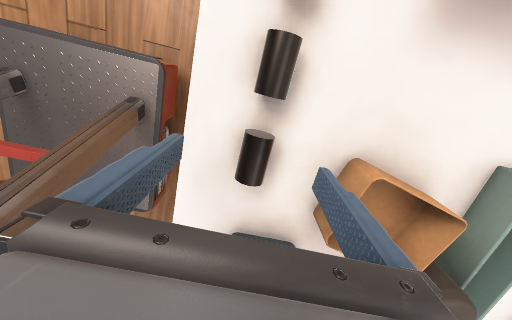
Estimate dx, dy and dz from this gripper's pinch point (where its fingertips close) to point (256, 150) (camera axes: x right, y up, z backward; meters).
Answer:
(0.006, 0.012, -0.002)

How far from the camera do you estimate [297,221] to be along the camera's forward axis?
11.06 inches

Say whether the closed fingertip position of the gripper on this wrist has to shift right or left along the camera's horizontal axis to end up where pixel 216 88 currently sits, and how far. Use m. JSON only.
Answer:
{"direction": "left", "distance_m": 0.035}

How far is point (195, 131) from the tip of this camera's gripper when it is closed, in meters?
0.07

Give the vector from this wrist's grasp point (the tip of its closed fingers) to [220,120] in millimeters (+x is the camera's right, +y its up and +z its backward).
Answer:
(-33, 45, -25)

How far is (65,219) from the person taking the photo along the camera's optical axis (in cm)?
6.6

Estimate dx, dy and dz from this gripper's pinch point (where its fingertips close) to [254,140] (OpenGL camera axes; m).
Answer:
(0.004, 0.021, 0.000)

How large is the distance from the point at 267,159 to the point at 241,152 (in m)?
0.03

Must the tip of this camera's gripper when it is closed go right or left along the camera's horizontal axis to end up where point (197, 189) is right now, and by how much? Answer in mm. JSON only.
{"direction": "left", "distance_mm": 65}

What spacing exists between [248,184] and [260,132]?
0.180 feet

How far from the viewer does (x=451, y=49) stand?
0.21m

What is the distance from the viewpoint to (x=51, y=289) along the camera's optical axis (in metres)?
0.05

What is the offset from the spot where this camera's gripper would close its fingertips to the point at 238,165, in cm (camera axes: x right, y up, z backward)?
(-1.3, -0.3, -1.8)

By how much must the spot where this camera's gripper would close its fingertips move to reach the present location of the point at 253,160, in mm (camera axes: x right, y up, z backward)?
(3, 2, -6)

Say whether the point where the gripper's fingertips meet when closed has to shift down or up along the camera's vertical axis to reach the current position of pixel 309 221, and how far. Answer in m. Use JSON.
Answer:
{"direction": "down", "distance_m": 0.076}

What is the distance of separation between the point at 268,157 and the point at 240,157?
28 millimetres

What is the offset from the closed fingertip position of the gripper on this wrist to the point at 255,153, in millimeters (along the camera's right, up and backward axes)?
(5, 9, -3)

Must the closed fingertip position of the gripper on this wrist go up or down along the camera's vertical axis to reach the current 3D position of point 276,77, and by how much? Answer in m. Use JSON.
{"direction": "up", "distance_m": 0.073}

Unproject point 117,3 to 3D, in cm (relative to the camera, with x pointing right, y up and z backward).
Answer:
(-50.5, 57.1, -79.7)

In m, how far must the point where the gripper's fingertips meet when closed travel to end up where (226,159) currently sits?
0.05
